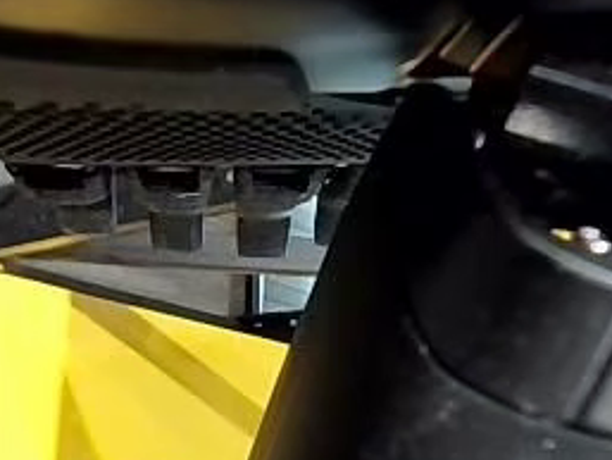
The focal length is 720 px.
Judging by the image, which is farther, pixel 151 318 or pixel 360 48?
pixel 151 318

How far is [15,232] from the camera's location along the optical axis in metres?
0.464

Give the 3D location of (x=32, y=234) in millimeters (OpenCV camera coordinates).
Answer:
(-179, 3, 455)

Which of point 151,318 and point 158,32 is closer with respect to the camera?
point 158,32

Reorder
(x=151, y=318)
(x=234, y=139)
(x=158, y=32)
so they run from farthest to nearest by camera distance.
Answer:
1. (x=151, y=318)
2. (x=234, y=139)
3. (x=158, y=32)

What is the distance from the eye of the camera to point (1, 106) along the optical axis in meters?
0.079

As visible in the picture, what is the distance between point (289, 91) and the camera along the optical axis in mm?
67

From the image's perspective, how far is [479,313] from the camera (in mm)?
63

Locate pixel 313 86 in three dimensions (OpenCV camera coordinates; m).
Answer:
(0.000, -0.013, 0.066)

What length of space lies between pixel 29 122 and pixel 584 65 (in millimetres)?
63

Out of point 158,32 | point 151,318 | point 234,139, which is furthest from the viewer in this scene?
point 151,318

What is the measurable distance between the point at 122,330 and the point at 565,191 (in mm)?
564

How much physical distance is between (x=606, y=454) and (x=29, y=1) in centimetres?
6.1

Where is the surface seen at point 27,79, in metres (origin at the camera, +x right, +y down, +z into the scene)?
(-0.024, -0.013, 0.062)

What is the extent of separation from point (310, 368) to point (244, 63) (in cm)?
3.2

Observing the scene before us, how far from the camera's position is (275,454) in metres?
0.078

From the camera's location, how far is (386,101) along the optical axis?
0.246 feet

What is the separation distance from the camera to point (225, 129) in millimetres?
88

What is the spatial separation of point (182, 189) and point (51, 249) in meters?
0.335

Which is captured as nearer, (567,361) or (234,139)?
(567,361)

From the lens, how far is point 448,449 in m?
0.067

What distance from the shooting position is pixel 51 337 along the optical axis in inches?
21.15

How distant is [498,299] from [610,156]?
0.055 ft
